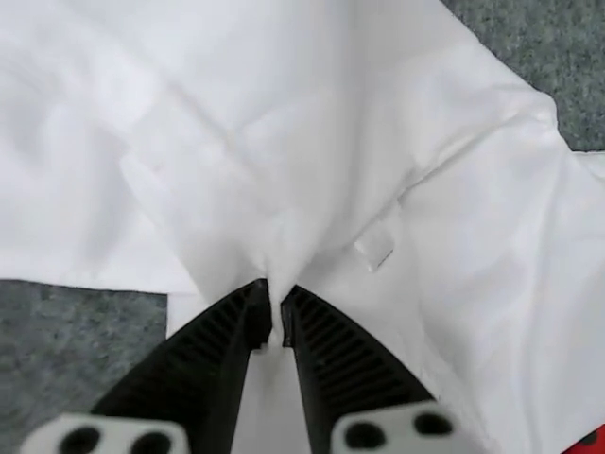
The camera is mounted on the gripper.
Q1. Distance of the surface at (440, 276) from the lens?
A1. Around 164 millimetres.

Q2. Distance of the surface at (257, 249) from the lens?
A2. Around 147 millimetres.

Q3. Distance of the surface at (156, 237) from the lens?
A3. Around 142 millimetres.

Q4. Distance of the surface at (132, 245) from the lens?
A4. Around 141 millimetres.

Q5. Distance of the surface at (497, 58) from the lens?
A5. Around 183 millimetres.

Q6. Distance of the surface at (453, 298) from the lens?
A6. Around 164 millimetres.

